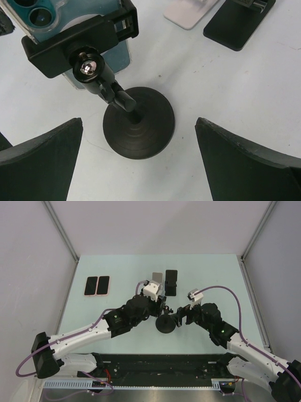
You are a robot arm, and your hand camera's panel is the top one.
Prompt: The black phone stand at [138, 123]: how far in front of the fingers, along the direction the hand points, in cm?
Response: The axial distance from the jaws to the black phone stand at [138, 123] is 8.1 cm.

